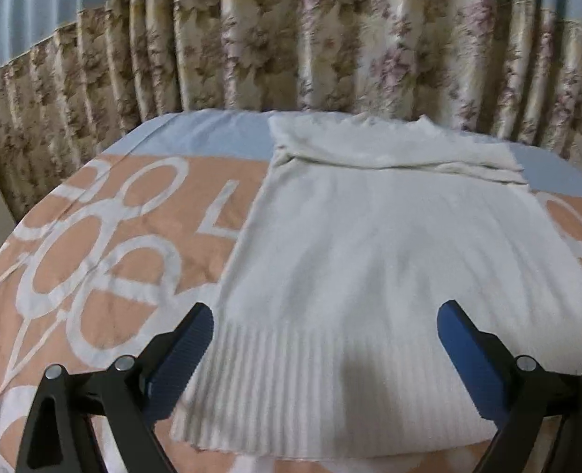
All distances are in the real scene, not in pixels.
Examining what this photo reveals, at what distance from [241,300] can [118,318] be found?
0.11 metres

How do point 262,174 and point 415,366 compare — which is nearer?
point 415,366

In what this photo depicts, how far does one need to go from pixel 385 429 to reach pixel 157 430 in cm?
13.4

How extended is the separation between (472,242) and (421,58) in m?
0.64

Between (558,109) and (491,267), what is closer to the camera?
(491,267)

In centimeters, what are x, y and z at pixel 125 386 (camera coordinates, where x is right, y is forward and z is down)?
(-4.6, 6.1, 4.1)

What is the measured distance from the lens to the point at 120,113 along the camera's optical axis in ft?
2.55

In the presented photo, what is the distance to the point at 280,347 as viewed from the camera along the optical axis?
0.578ft

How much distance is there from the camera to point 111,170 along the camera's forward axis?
0.40 m

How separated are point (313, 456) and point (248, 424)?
0.04 m

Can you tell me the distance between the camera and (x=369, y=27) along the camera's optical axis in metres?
0.60

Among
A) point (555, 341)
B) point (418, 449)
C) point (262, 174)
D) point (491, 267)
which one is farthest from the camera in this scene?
point (262, 174)

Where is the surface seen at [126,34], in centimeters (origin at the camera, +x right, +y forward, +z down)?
(-54.4, 63.2, -61.4)

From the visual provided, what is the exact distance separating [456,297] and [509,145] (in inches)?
19.56

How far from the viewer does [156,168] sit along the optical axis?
1.294 ft

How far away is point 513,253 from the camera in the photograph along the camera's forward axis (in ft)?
0.74

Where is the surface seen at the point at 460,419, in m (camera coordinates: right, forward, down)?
(0.096, 0.125, 0.112)

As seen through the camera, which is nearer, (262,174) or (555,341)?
(555,341)

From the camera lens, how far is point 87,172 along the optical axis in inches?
15.45

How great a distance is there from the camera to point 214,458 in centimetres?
12.4

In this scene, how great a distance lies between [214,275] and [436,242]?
0.662 feet

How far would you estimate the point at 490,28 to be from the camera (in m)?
0.44

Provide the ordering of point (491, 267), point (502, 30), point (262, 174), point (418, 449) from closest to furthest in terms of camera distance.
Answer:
point (418, 449)
point (491, 267)
point (262, 174)
point (502, 30)
